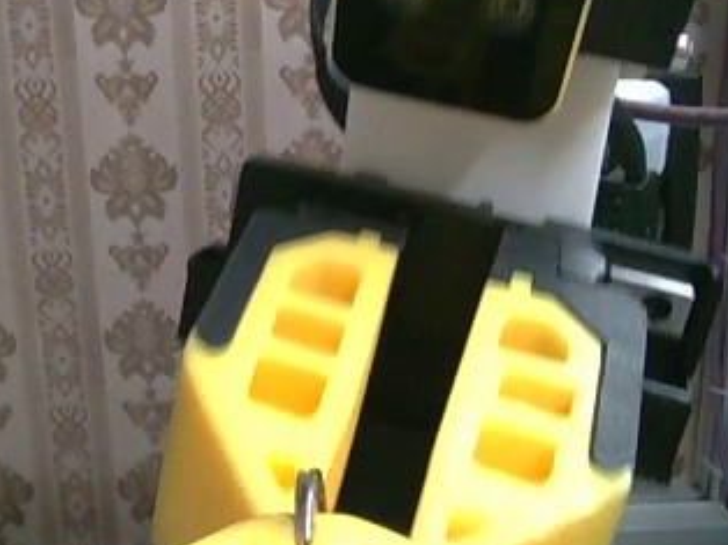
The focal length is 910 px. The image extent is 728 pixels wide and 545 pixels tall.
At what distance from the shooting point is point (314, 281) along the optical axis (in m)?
0.149

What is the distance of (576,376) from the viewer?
137 mm

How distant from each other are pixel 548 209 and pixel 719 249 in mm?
619

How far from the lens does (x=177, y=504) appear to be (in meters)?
0.126

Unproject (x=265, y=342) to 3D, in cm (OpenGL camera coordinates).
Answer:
(-1.5, -1.0, -13.2)

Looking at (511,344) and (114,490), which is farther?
(114,490)

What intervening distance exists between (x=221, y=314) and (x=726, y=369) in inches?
27.76

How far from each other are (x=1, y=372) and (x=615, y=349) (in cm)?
68.2

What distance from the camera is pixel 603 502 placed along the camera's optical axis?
0.120 metres

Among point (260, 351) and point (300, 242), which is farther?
point (300, 242)

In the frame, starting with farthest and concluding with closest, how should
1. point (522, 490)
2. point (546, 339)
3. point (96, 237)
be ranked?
point (96, 237) → point (546, 339) → point (522, 490)

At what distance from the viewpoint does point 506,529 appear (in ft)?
0.373

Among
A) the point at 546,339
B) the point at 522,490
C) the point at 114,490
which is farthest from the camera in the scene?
the point at 114,490

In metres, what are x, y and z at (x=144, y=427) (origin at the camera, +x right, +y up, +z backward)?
(-0.186, -0.131, -0.757)

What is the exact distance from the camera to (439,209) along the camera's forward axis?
0.167 metres

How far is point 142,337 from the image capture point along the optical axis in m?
0.733

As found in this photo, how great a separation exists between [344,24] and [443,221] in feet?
0.131

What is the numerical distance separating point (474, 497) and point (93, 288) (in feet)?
2.111

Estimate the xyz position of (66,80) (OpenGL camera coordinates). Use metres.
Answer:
(-0.227, 0.147, -0.665)

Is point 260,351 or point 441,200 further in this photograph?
point 441,200

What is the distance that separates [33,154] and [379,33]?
0.585m

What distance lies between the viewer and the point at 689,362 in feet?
0.586

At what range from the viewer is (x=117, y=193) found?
2.283 ft
